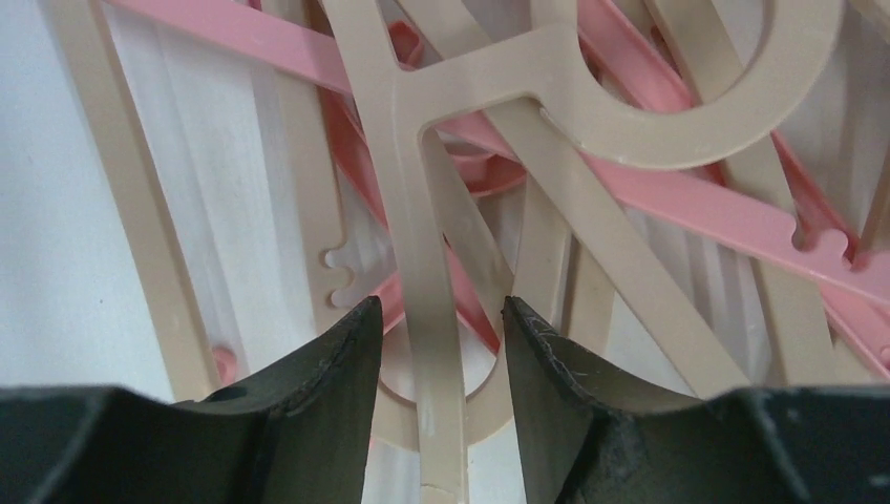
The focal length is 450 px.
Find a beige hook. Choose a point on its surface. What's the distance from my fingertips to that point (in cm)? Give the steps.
Where the fingertips would meet: pixel (442, 307), depth ≈ 14.9 cm
Beige hook: pixel (79, 21), depth ≈ 16.6 cm
Forward = object depth - fingertip depth = 16.6 - 14.9 = 1.7 cm
Right of the fingertips ≈ -13.5 cm
Down from the fingertips ≈ -10.4 cm
Straight-line distance = √(forward² + right² + down²) = √(1.7² + (-13.5)² + (-10.4)²) = 17.1 cm
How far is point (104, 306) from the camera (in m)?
0.191
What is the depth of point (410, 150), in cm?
13.4
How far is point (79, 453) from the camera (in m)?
0.032
